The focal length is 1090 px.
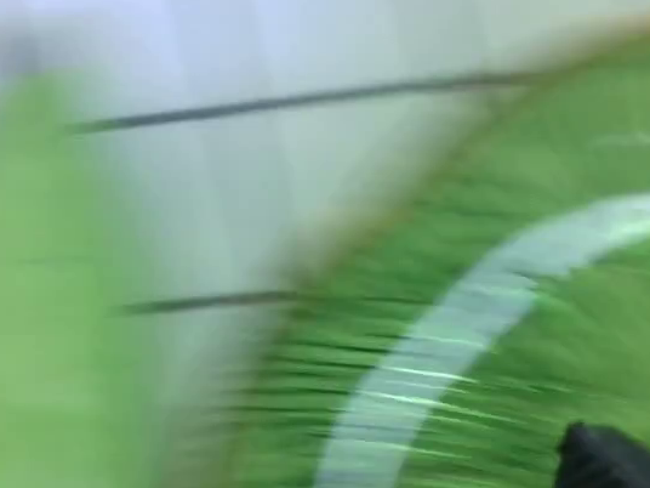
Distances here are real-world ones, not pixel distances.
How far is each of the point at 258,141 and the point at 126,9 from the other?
0.039 m

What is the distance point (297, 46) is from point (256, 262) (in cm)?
4.7

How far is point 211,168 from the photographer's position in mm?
229

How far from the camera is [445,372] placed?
228 millimetres

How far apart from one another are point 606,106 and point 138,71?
0.314ft

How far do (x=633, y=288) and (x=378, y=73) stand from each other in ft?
0.229

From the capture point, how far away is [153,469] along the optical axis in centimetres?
22.7

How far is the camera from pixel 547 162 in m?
0.228

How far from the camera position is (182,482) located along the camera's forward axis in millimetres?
226

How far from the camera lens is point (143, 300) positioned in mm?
227

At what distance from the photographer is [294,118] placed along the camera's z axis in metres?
0.231

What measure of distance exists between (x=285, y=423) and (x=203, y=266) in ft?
0.120

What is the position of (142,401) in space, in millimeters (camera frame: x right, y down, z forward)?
(-38, 33, 227)

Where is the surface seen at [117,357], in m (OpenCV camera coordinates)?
(-0.043, 0.024, 0.227)

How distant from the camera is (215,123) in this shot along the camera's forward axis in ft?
0.750

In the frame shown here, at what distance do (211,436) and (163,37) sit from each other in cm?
8.4

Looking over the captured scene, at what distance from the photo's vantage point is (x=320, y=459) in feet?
0.738

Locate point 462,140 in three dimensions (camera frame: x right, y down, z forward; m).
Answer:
(0.029, -0.022, 0.232)
